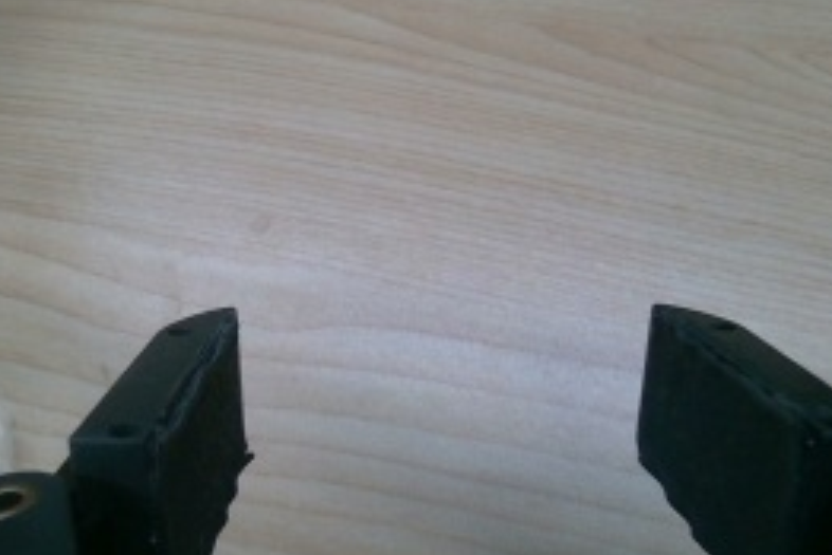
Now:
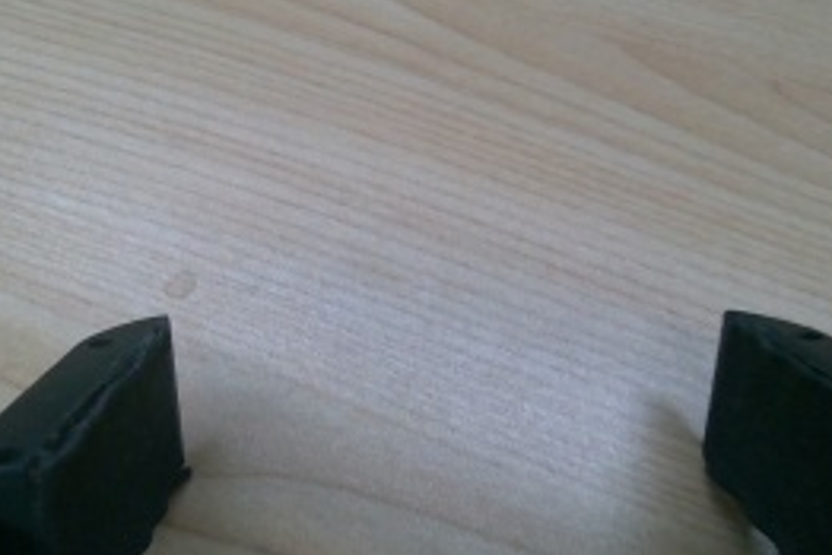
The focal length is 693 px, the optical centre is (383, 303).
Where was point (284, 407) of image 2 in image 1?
[338, 286]
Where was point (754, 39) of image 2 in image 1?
[633, 9]
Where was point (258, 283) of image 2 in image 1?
[310, 216]
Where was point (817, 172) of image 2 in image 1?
[679, 95]
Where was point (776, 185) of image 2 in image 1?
[650, 108]
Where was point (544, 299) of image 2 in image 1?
[497, 201]
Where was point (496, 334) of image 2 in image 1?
[468, 226]
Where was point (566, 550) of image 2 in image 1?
[522, 342]
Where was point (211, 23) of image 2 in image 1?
[250, 53]
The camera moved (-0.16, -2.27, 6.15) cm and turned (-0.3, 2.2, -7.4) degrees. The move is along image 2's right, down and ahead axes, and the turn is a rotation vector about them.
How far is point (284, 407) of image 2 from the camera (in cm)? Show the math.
Same point in image 1: (338, 286)
Lens distortion: small
Corrected for the turn = (338, 286) rotated by (0.3, -2.2, 7.4) degrees = (314, 275)
Shift in y = 275 - 407 = -132 px
Pixels from centre = 275 - 303 = -28 px
Depth = (focal length · move down - pixels from centre · move ahead) / shift = (693 · (-2.27) - (-28) · 6.15) / (-132) = (-1573.11 - (-172.2)) / (-132) = -1400.91 / (-132) = 10.6 cm
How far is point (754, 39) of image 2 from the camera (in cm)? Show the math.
Same point in image 1: (633, 9)
Lens distortion: small
Corrected for the turn = (633, 9) rotated by (0.3, -2.2, 7.4) degrees = (639, 41)
Shift in x = 639 - 754 = -115 px
Pixels from centre = 639 - 383 = 256 px
Depth = (focal length · move right - pixels from centre · move ahead) / shift = (693 · (-0.16) - 256 · 6.15) / (-115) = (-110.88 - 1574.4) / (-115) = -1685.28 / (-115) = 14.7 cm
